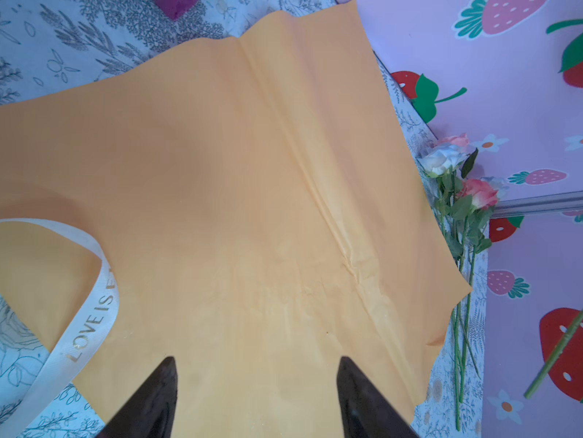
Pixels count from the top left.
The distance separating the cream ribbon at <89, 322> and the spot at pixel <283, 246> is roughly 18.6 cm.
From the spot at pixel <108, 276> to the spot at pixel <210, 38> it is 23.1 cm.
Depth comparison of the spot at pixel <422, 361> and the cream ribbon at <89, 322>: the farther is the spot at pixel <422, 361>.
